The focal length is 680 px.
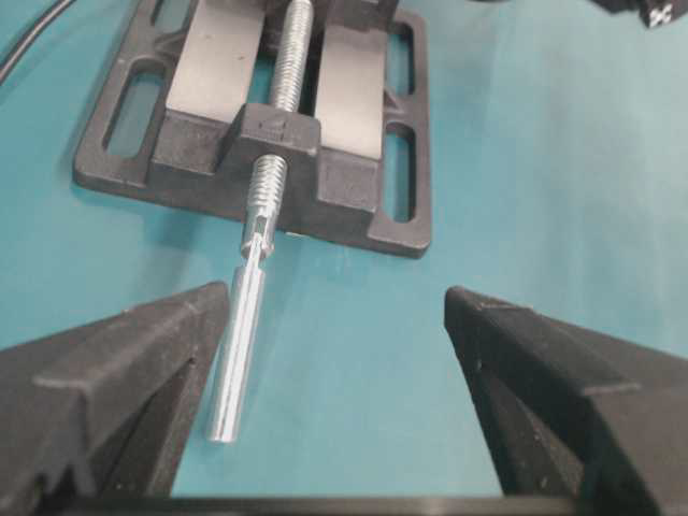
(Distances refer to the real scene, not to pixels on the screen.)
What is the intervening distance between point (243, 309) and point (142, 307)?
0.100 metres

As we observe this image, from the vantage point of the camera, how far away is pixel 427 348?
0.298 metres

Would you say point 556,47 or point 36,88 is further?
point 556,47

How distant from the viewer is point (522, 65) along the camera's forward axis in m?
0.442

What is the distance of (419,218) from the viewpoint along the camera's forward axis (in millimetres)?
330

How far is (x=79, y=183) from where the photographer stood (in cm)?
29.4

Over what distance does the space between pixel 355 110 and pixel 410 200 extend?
0.172 feet

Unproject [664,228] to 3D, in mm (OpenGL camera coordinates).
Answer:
(188, 14, -386)

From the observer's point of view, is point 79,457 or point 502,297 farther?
point 502,297

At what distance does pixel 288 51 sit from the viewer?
321mm

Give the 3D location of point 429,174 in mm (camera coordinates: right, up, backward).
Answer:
(50, 41, -351)

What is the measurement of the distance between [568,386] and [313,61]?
0.292 m

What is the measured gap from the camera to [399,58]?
41.6cm

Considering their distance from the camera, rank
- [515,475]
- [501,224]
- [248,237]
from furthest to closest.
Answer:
1. [501,224]
2. [248,237]
3. [515,475]

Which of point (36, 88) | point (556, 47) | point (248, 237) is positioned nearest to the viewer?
point (248, 237)

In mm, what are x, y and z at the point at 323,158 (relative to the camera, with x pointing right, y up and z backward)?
(-4, 43, -308)

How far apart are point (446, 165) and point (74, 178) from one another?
18.9cm

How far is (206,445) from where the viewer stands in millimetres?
249

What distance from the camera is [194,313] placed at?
13.6 centimetres

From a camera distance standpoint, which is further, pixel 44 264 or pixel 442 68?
pixel 442 68

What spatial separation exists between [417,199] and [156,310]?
0.223 m

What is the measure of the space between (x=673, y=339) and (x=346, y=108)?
0.199 meters

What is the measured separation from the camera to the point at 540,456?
127 millimetres
